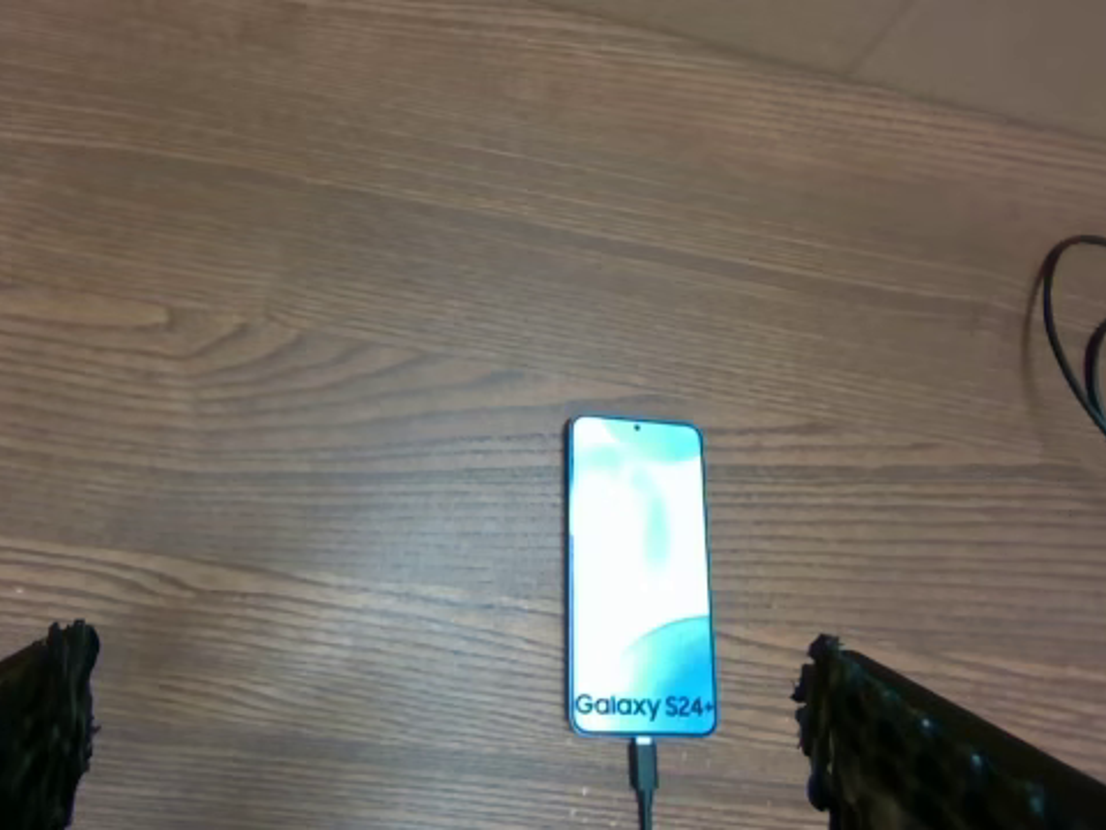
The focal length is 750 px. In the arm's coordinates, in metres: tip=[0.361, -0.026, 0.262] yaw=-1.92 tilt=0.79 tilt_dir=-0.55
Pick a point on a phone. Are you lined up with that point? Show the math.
Phone: pixel (641, 635)
Spot straight below the gripper: (337, 663)
Offset right in the image ≈ 0.147 m
Offset up in the image ≈ 0.014 m
Image right, in the arm's axes = (cos(yaw), sin(yaw)) = (cos(-1.92), sin(-1.92)) = (-0.342, -0.940)
Image up, in the arm's axes = (-sin(yaw), cos(yaw)) = (0.940, -0.342)
Move = offset right · image right + offset up · image up = 0.147 · (-0.342, -0.940) + 0.014 · (0.940, -0.342) = (-0.037, -0.143) m
Target = tip + move = (0.361, -0.026) + (-0.037, -0.143) = (0.324, -0.169) m
Distance to move = √((-0.037)² + (-0.143)²) = 0.148 m
Lined up (within 0.02 m)? 0.148 ≥ 0.02, so no
